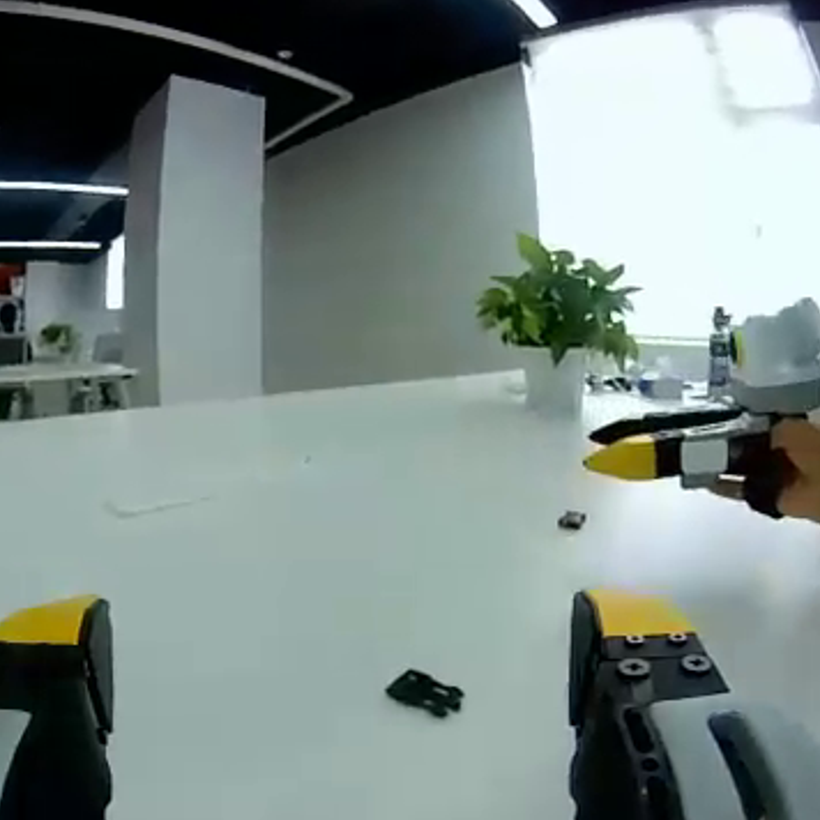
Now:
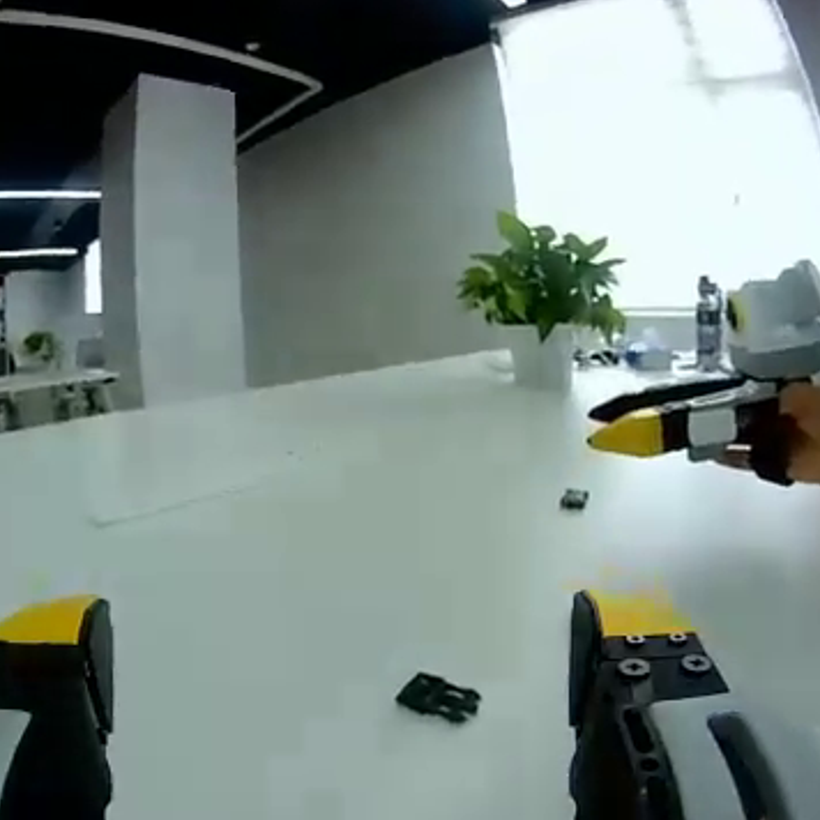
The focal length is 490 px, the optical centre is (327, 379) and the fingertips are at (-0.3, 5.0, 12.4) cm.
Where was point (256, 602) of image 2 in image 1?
[259, 598]
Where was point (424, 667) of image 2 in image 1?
[414, 664]
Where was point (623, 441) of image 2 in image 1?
[617, 464]
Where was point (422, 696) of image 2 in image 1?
[410, 691]
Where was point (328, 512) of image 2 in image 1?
[334, 518]
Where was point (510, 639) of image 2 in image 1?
[503, 644]
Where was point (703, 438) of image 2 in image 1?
[696, 467]
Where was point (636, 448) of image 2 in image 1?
[631, 472]
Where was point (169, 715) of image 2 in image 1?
[170, 699]
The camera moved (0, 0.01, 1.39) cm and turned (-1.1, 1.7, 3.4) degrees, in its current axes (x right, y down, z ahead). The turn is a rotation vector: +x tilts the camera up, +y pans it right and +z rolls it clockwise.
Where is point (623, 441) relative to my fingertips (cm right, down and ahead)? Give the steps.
Match in image 1: (617, 464)
Lens distortion: too large to triangulate
Depth by eye ~ 25.8 cm
Right of the camera ~ 18.1 cm
Down from the camera ~ 3.8 cm
Offset = (right, down, depth) - fingertips = (18.1, 3.8, 25.8) - (-0.3, 5.0, 12.4) = (18.4, -1.2, 13.4) cm
Between the fingers? no
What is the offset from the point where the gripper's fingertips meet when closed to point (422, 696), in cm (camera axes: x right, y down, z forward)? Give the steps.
Match in image 1: (410, 691)
Lens distortion: too large to triangulate
Depth by eye ~ 16.6 cm
Right of the camera ~ 3.9 cm
Down from the camera ~ 12.9 cm
Offset = (right, down, depth) - fingertips = (3.9, 12.9, 16.6) - (-0.3, 5.0, 12.4) = (4.2, 7.9, 4.2) cm
Between the fingers? no
